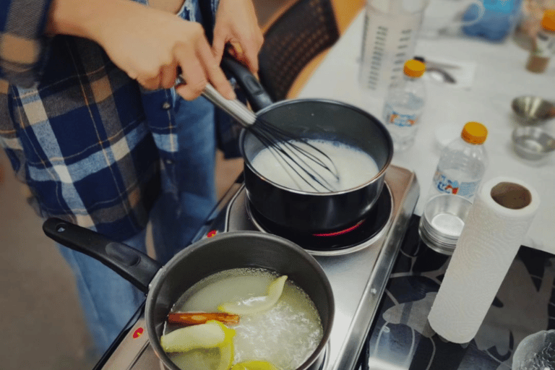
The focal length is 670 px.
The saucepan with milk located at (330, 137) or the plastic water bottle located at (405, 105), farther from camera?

the plastic water bottle

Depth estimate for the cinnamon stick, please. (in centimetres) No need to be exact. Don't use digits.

sixty-eight centimetres

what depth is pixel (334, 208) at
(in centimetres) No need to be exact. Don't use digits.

seventy-three centimetres

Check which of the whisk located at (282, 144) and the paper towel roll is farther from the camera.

the whisk

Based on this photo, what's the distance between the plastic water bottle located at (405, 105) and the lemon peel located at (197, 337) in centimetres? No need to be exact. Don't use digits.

fifty-seven centimetres

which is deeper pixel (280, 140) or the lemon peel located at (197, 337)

pixel (280, 140)

